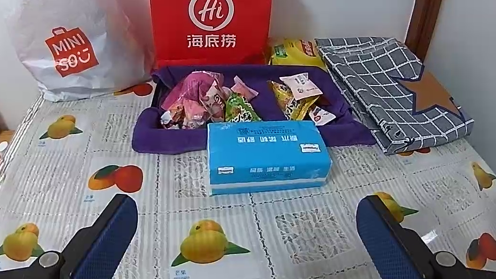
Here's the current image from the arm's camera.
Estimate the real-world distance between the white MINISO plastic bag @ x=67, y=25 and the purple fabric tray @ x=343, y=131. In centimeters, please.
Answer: 50.7 cm.
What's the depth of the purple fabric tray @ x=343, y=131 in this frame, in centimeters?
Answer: 45.6 cm.
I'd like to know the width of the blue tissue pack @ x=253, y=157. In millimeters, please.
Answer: 93 mm.
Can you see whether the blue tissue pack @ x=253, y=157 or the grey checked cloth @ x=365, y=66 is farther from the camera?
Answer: The grey checked cloth.
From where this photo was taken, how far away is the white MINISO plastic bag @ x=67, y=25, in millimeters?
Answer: 429 mm.
